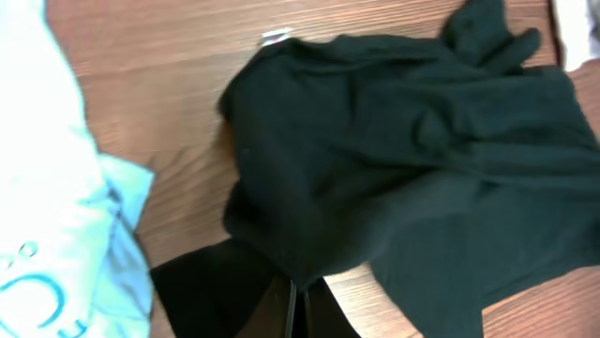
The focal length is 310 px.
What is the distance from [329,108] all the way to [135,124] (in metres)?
0.208

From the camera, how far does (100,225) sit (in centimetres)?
30.2

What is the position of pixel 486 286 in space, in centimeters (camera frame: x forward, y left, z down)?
(39.0, -23.9, 15.1)

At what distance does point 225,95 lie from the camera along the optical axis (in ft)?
1.081

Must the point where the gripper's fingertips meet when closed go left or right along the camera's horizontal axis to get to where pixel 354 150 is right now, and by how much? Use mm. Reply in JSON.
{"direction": "right", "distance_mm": 63}

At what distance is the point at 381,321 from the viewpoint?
15.26 inches

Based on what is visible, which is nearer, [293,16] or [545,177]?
[293,16]

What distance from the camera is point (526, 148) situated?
379 mm

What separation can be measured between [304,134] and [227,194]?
10.8cm

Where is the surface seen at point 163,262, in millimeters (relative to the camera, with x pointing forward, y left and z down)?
(332, 151, 101)

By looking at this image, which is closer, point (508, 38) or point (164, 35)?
point (164, 35)

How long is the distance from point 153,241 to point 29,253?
0.107 metres

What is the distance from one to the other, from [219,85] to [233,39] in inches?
2.03

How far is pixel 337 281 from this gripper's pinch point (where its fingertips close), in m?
0.300

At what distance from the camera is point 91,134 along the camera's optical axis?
12.16 inches

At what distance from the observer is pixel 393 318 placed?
1.282 feet

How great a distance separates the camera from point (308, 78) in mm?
338

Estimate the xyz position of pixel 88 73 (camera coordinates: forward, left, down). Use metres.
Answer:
(0.304, 0.214, -0.097)

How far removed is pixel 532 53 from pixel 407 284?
33.3cm

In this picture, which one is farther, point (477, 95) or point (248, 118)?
point (477, 95)

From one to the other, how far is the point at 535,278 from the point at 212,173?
0.449 metres

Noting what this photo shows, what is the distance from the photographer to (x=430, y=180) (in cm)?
35.5

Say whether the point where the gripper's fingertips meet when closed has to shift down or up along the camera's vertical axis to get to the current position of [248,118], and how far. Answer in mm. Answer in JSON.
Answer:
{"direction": "up", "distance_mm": 88}

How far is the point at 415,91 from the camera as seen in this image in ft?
1.167

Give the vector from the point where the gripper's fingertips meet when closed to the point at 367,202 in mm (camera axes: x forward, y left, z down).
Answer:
(241, -75, 2)
